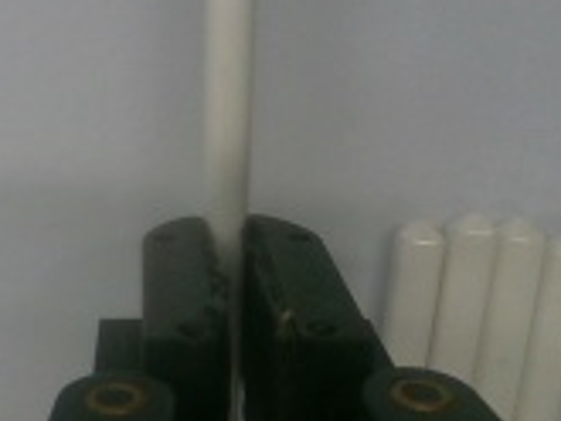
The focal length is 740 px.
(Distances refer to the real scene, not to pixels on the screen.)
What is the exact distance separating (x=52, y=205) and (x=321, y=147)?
4.9cm

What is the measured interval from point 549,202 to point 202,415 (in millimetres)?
82

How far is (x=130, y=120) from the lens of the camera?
0.425 ft

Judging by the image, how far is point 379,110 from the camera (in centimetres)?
13.2

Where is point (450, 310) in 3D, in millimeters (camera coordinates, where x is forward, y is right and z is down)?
(129, 27, 17)

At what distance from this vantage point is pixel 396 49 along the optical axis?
0.434 ft

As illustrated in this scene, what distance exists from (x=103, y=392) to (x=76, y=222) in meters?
0.07

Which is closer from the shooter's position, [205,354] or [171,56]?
[205,354]

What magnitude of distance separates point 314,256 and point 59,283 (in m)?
0.06

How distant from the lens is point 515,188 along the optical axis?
5.30 inches

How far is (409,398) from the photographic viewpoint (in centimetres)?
7.2

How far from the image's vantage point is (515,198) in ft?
0.44

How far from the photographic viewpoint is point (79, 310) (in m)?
0.13

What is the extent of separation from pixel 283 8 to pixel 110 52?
0.102 ft

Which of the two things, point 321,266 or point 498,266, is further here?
point 498,266

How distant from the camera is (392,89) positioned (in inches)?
5.22

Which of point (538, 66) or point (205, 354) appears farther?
point (538, 66)

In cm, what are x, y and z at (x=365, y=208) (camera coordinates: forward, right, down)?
(13.2, 1.4, 0.0)

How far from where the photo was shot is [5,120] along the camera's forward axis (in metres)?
0.13

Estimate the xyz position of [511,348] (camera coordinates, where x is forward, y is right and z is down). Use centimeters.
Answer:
(13.0, 3.7, 2.3)

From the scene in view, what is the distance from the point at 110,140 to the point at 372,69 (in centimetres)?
4.7
